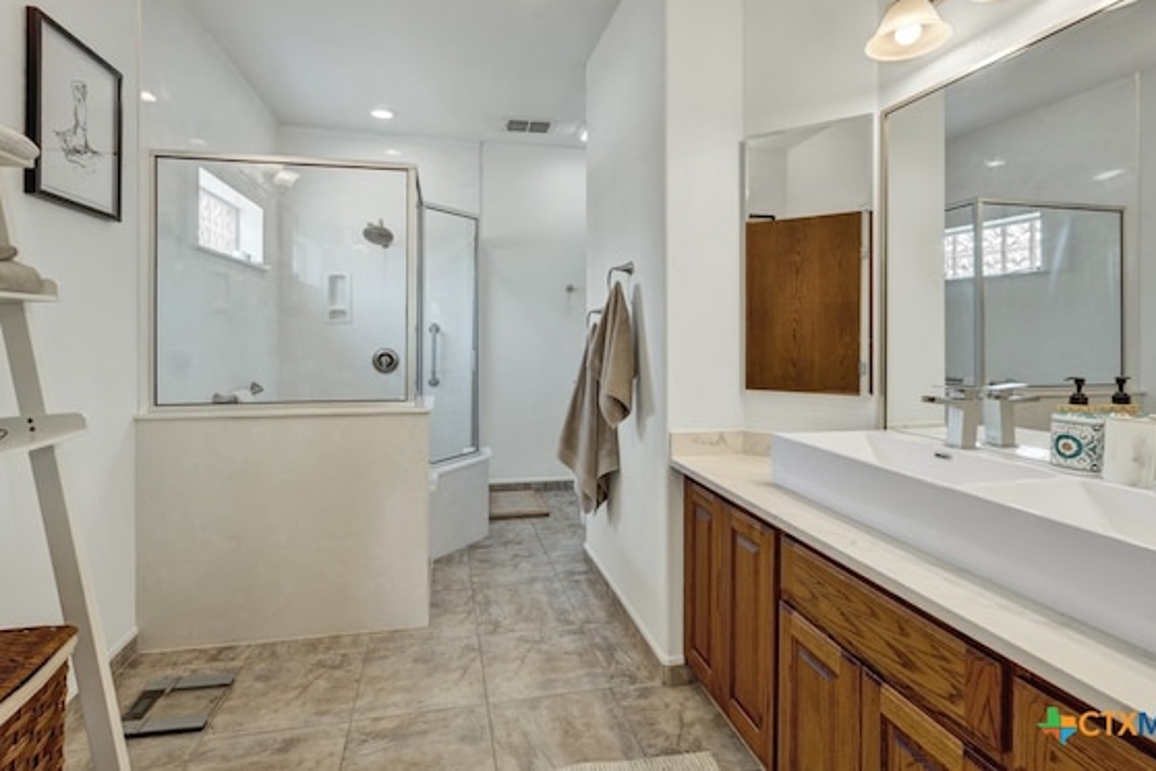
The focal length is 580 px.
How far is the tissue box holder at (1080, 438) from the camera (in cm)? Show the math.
Endpoints: (1082, 412), (1082, 472)
Real span ~ 13.0 cm
Span in the image = 472 - 412 = 60 px
Distance = focal length * real span / span in the image = 580 * 13.0 / 60 = 125.7 cm
